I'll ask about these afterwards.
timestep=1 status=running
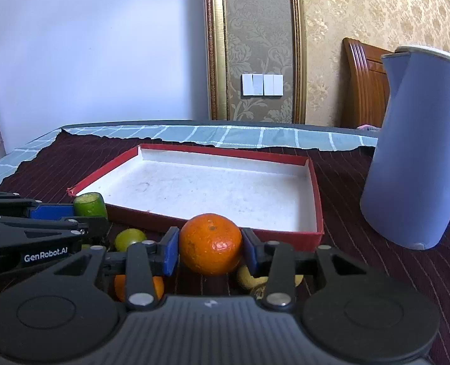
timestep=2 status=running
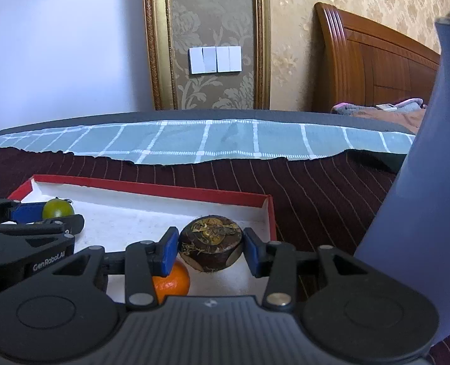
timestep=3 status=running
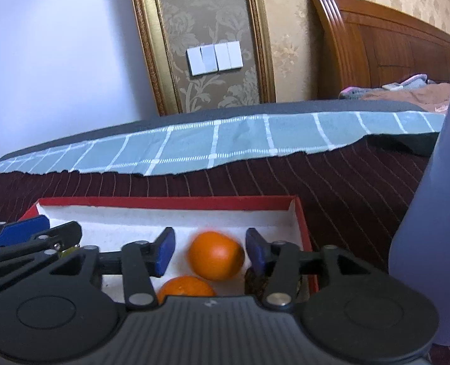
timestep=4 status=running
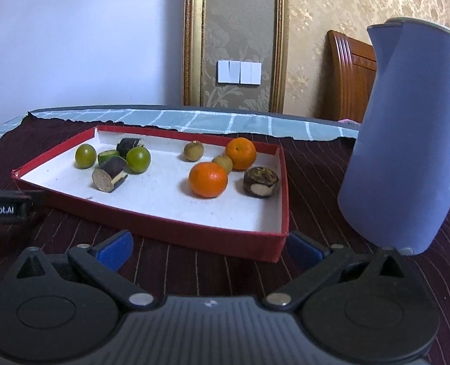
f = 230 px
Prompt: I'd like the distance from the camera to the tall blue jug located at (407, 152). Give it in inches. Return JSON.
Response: {"result_in": 6.4}

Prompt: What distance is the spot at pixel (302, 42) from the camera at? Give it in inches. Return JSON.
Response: {"result_in": 33.9}

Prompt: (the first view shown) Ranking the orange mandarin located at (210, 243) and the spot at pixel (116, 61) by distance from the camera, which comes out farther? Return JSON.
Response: {"result": "spot at pixel (116, 61)"}

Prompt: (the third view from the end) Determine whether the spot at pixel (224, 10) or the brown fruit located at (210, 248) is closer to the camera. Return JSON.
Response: {"result": "brown fruit located at (210, 248)"}

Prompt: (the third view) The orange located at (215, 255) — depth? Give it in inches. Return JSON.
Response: {"result_in": 5.1}

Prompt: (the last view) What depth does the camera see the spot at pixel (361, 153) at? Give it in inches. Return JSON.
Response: {"result_in": 8.8}

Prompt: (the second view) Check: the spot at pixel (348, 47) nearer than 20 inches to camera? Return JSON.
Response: {"result": false}

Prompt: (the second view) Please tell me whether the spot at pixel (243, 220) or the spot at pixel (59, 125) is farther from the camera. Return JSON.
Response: {"result": "spot at pixel (59, 125)"}

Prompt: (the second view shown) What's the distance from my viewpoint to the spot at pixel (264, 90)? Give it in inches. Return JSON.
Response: {"result_in": 31.4}

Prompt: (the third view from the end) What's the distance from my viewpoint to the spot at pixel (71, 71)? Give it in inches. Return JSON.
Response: {"result_in": 26.0}

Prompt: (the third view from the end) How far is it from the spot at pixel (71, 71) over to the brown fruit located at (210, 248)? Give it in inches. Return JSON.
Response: {"result_in": 35.2}

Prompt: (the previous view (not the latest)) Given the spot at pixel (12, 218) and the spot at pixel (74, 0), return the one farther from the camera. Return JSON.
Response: {"result": "spot at pixel (74, 0)"}

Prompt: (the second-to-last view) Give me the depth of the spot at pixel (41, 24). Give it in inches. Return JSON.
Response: {"result_in": 19.5}

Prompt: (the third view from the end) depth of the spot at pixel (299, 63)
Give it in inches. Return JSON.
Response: {"result_in": 32.3}

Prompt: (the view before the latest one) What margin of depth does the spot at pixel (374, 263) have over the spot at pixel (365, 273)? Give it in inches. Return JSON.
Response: {"result_in": 3.7}

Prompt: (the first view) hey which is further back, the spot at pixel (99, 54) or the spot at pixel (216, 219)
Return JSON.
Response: {"result": "spot at pixel (99, 54)"}

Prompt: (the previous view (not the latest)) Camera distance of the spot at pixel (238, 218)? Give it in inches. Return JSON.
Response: {"result_in": 8.4}

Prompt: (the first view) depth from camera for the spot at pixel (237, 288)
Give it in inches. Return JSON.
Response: {"result_in": 7.8}

